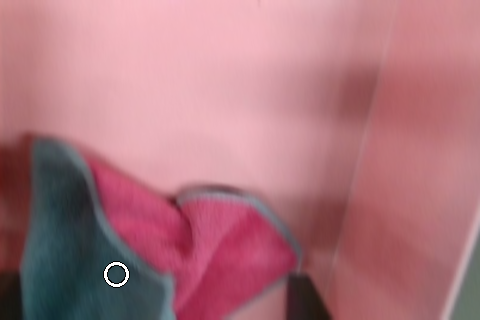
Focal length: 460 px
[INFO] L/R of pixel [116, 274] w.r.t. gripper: left
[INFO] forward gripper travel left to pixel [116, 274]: 91 millimetres
